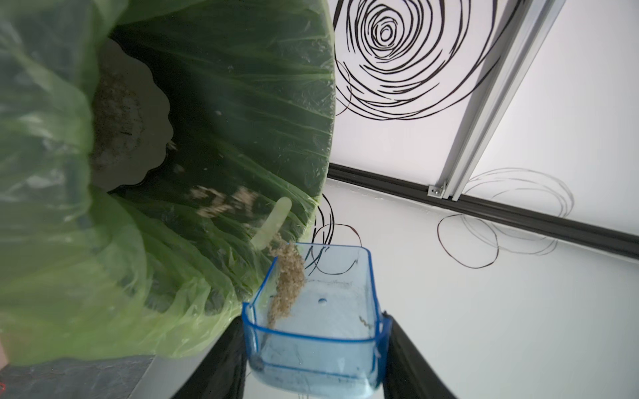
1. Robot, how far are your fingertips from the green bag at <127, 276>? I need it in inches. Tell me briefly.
Estimated at 3 inches.
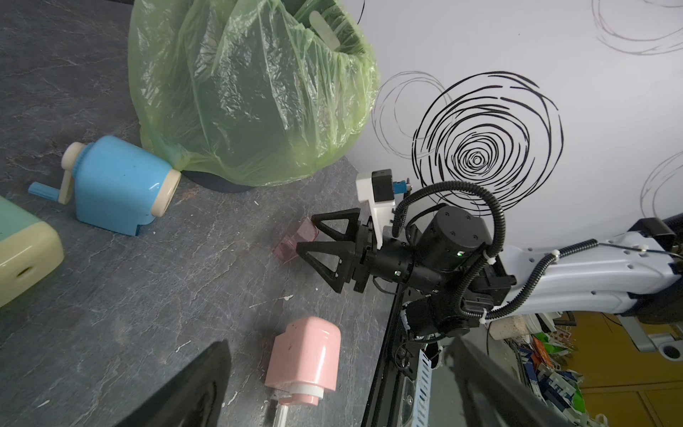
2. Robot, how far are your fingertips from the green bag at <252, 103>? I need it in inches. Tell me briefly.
Estimated at 7 inches.
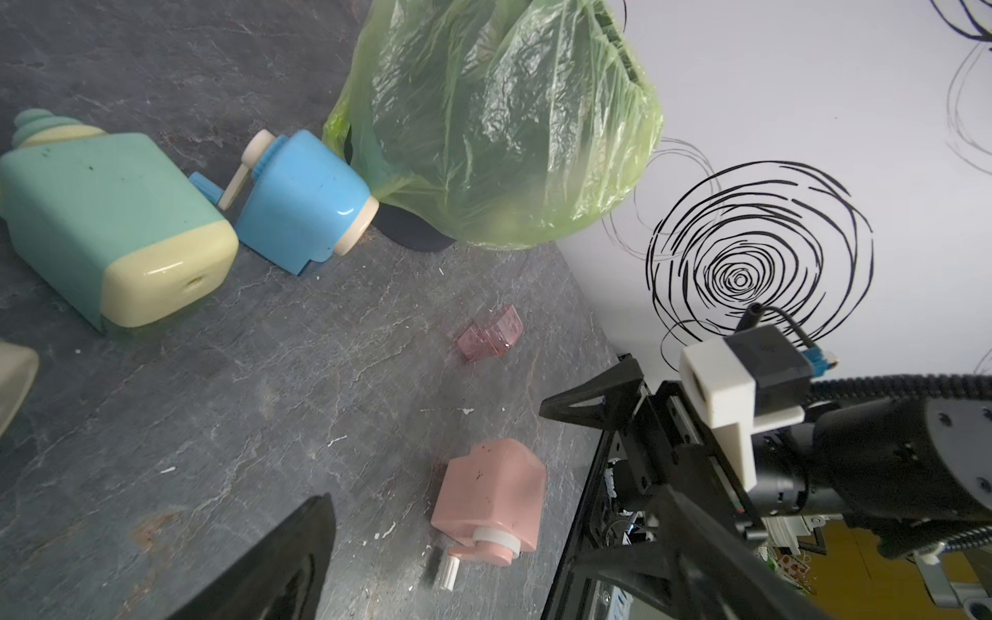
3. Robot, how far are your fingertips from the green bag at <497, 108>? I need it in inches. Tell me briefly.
Estimated at 8 inches.
